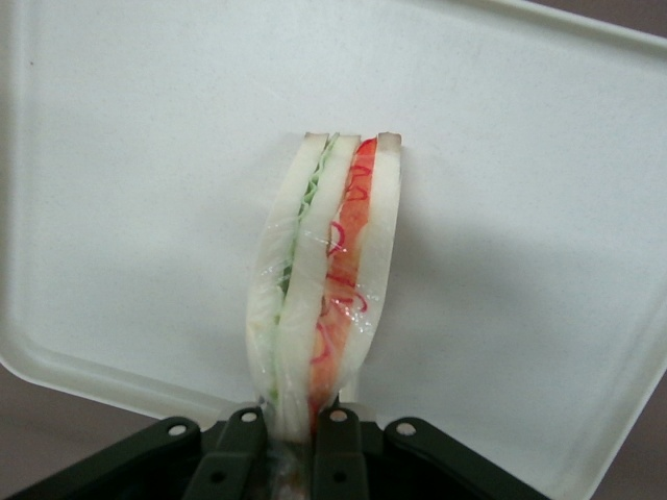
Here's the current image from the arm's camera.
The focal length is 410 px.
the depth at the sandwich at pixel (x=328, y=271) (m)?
0.139

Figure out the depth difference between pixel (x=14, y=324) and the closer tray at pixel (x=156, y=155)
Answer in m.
0.035

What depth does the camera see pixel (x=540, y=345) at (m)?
0.225

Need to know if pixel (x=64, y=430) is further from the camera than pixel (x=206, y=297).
yes

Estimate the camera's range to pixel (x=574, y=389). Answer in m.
0.231

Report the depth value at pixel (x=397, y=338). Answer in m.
0.232

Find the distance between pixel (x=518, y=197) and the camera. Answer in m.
0.205

